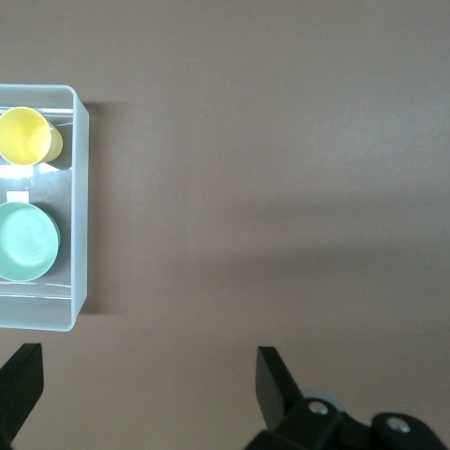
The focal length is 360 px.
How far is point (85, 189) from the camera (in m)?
0.55
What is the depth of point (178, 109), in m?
0.55
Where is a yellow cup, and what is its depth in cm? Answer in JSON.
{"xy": [25, 140], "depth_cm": 53.8}
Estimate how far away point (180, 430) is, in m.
0.61
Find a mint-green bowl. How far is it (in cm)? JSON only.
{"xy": [19, 234], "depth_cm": 57.4}
